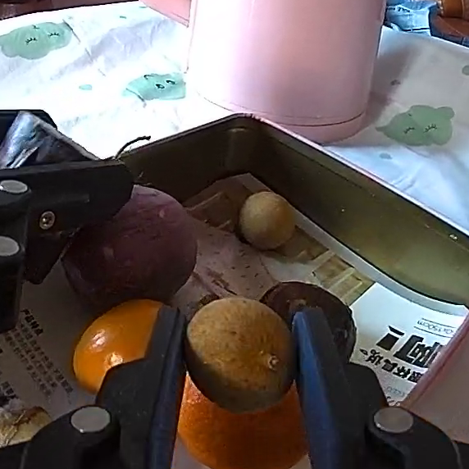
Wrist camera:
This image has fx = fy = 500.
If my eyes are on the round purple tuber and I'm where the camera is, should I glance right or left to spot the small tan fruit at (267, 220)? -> Right
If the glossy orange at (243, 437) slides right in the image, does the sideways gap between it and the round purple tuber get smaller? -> No
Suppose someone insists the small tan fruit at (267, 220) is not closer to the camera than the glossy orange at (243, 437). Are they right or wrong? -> Right
